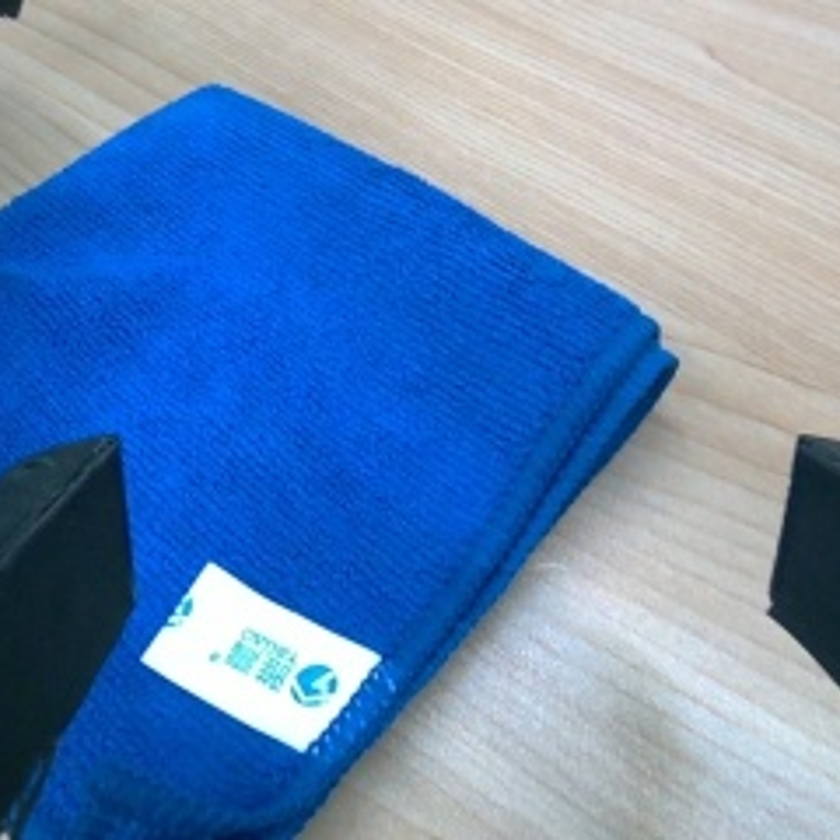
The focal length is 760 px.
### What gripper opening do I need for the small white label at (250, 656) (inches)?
approximately 0.7 in

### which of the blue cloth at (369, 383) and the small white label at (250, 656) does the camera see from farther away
the blue cloth

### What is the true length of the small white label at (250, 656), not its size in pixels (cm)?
approximately 3.4 cm

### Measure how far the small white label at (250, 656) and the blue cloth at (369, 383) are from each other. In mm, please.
approximately 58 mm

